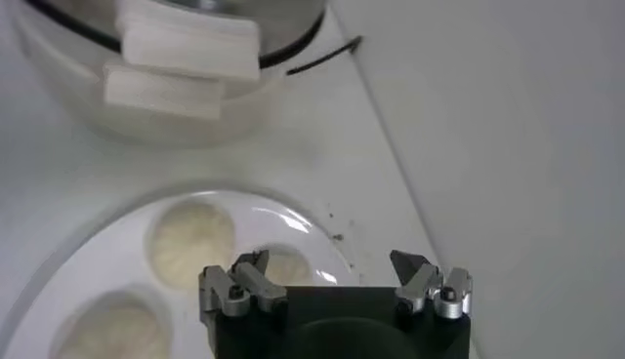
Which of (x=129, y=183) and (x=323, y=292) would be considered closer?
(x=323, y=292)

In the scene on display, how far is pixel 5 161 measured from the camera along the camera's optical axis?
295 mm

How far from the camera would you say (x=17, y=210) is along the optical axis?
0.934 ft

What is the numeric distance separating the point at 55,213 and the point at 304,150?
0.274 metres

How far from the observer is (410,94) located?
1.596ft

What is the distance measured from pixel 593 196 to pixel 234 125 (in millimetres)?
393

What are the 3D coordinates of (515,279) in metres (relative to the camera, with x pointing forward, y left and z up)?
(0.390, -0.241, -0.117)

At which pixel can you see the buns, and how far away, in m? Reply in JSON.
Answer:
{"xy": [191, 241], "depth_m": 0.319}

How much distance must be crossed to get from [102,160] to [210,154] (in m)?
0.108

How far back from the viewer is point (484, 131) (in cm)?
39.5

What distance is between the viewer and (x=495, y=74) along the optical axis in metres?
0.374

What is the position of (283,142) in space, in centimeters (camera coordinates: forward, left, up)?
(42.7, 4.3, 5.3)

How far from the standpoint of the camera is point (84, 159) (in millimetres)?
323

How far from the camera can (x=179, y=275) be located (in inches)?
12.09

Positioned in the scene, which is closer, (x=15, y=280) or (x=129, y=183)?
(x=15, y=280)

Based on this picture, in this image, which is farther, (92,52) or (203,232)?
(203,232)

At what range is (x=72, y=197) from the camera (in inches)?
12.04

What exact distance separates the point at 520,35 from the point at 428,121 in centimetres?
15.3
